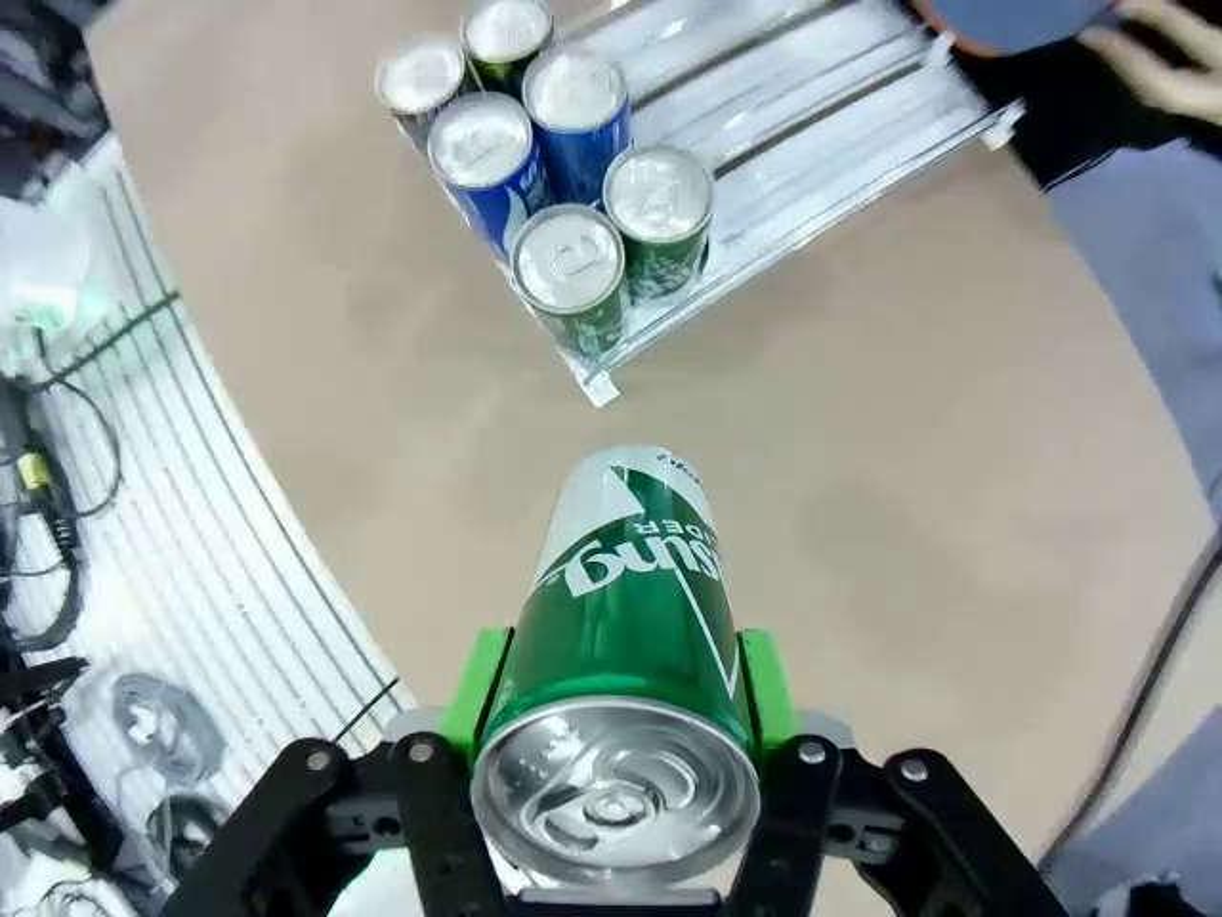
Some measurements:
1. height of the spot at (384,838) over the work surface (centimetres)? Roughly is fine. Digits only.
35
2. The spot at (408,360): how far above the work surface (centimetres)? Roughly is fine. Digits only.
0
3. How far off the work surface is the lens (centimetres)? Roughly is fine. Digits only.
44
